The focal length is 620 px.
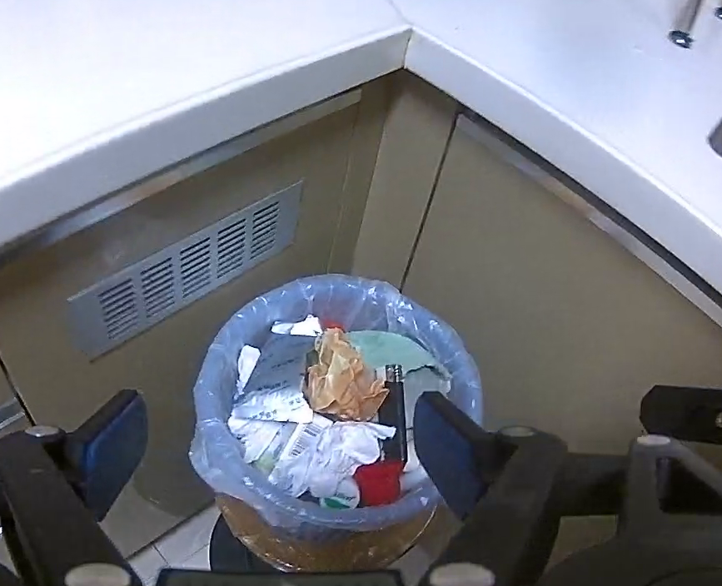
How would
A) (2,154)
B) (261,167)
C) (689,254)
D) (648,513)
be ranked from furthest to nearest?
(261,167) → (689,254) → (2,154) → (648,513)

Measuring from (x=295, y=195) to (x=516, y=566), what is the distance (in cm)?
49.4

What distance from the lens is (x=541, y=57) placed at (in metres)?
0.477

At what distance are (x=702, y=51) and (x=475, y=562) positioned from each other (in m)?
0.717

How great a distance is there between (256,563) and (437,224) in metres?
0.628

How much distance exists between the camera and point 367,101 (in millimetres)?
529

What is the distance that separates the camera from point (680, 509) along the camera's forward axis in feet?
0.267

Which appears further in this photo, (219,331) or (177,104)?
(219,331)

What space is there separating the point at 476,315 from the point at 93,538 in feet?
1.861

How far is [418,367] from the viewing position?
21.13 inches

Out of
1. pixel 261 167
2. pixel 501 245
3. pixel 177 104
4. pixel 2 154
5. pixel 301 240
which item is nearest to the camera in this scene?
pixel 2 154

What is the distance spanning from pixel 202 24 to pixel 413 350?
1.079 ft

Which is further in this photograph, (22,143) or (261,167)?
(261,167)

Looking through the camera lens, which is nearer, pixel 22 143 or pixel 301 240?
pixel 22 143

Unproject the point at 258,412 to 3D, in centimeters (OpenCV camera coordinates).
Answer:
(-8.2, 9.7, 49.5)

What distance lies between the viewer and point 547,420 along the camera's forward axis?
604 mm

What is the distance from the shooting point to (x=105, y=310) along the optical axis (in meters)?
0.449

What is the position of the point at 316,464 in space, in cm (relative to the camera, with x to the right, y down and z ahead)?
(-3.2, 13.1, 46.5)

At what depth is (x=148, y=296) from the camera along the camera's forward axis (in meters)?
0.477

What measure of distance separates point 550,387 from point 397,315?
16.6cm

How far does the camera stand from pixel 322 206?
0.591m

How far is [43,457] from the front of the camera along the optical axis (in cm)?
8.4

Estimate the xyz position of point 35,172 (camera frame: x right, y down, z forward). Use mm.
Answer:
(-175, -64, 299)
